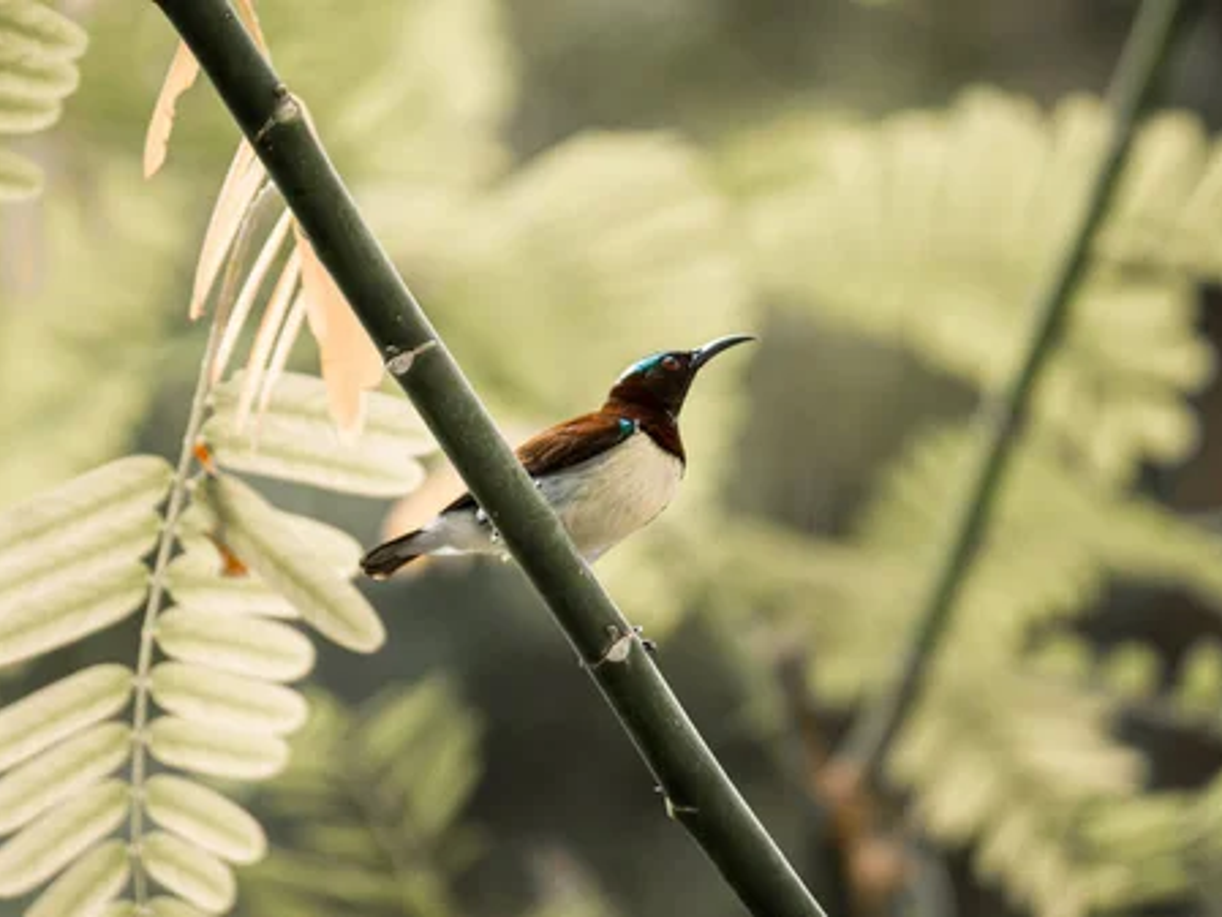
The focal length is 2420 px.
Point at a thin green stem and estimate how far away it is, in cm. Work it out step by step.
Pixel: (153, 621)
Edge pixels: (137, 904), (219, 317)
Span in pixels = sqrt((219 - 137)**2 + (904 - 317)**2) = 593 px
Actual span ~ 11.2 cm
Depth = focal length * actual span / span in pixels = 2420 * 11.2 / 593 = 45.7 cm
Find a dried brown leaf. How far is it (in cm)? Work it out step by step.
Pixel: (338, 344)
Edge pixels: (298, 227), (363, 425)
Span in pixels = sqrt((363 - 298)**2 + (425 - 227)**2) = 208 px
Actual span ~ 3.6 cm
Depth = focal length * actual span / span in pixels = 2420 * 3.6 / 208 = 41.9 cm
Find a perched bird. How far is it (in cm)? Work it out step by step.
Pixel: (586, 466)
Edge pixels: (376, 578), (752, 338)
Span in pixels = sqrt((752 - 376)**2 + (578 - 338)**2) = 446 px
Actual span ~ 8.8 cm
Depth = focal length * actual span / span in pixels = 2420 * 8.8 / 446 = 47.7 cm
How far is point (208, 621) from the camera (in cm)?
47.4
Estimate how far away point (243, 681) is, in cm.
47.7
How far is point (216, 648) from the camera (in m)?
0.473
